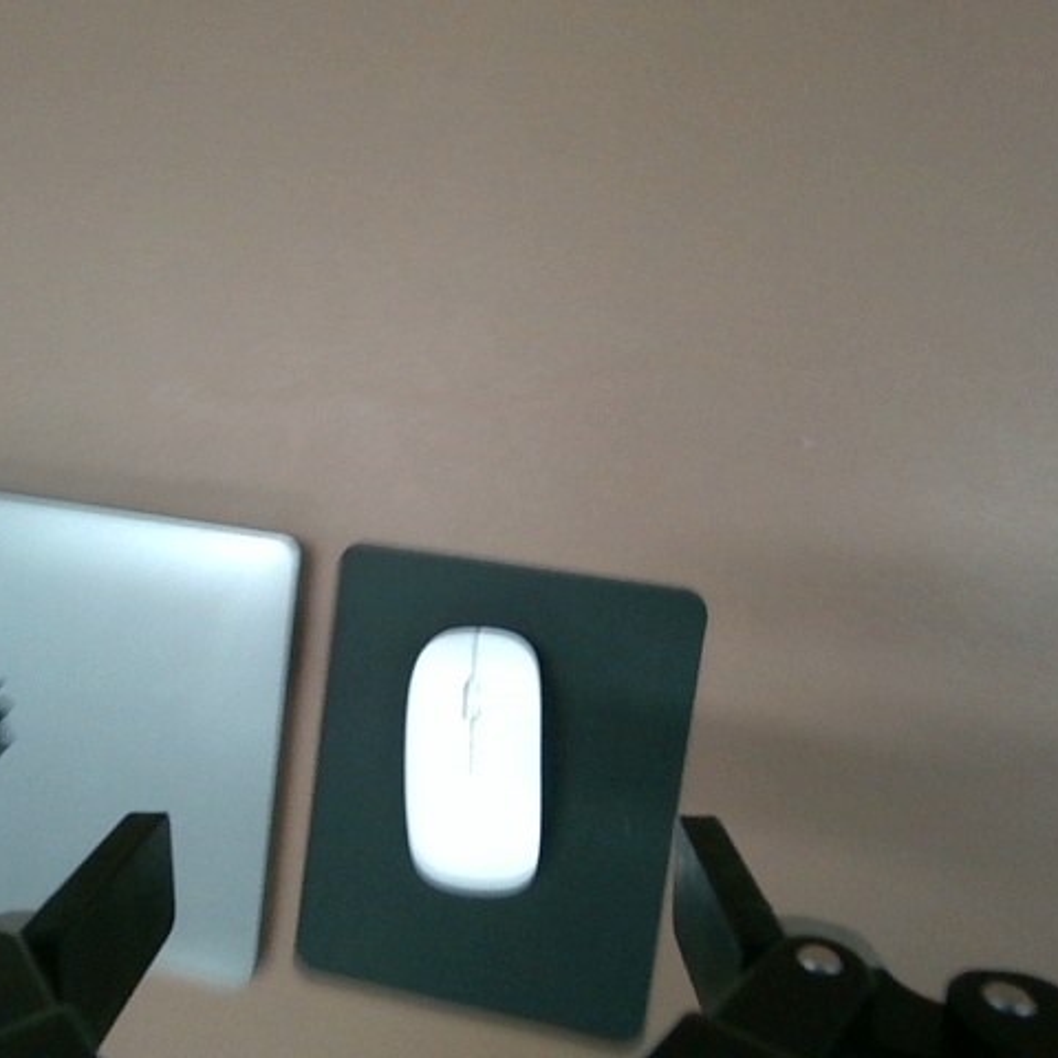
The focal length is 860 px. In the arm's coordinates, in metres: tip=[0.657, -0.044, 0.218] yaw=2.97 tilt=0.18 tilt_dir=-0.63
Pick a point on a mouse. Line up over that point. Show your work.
Mouse: pixel (474, 737)
Spot straight below the gripper: (527, 682)
Offset right in the picture ≈ -0.022 m
Offset up in the picture ≈ -0.023 m
Picture right, in the arm's axes = (cos(yaw), sin(yaw)) = (cos(2.97), sin(2.97)) = (-0.985, 0.171)
Picture up, in the arm's axes = (-sin(yaw), cos(yaw)) = (-0.171, -0.985)
Move = offset right × picture right + offset up × picture up = -0.022 × (-0.985, 0.171) + (-0.023) × (-0.171, -0.985) = (0.026, 0.019) m
Target = tip + move = (0.657, -0.044) + (0.026, 0.019) = (0.683, -0.025) m
Distance to move = √(0.026² + 0.019²) = 0.032 m
Lined up to begin with (within 0.02 m)? 0.032 ≥ 0.02, so no
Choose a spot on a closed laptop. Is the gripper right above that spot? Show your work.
Closed laptop: pixel (5, 684)
Spot straight below the gripper: (527, 682)
Offset right in the picture ≈ -0.252 m
Offset up in the picture ≈ -0.006 m
Picture right, in the arm's axes = (cos(yaw), sin(yaw)) = (cos(2.97), sin(2.97)) = (-0.985, 0.171)
Picture up, in the arm's axes = (-sin(yaw), cos(yaw)) = (-0.171, -0.985)
Move = offset right × picture right + offset up × picture up = -0.252 × (-0.985, 0.171) + (-0.006) × (-0.171, -0.985) = (0.249, -0.037) m
Target = tip + move = (0.657, -0.044) + (0.249, -0.037) = (0.906, -0.081) m
Distance to move = √(0.249² + (-0.037)²) = 0.252 m
Lined up (within 0.02 m)? 0.252 ≥ 0.02, so no
